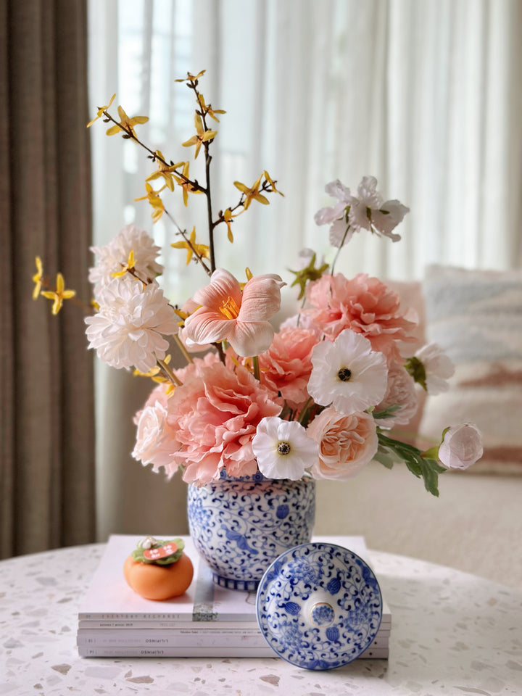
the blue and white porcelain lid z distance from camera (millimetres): 967
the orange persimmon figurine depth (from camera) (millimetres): 1050
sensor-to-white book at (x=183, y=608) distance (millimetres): 1034
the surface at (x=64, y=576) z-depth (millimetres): 1211
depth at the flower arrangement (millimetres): 1027
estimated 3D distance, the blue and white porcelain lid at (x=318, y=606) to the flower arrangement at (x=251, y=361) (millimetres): 229
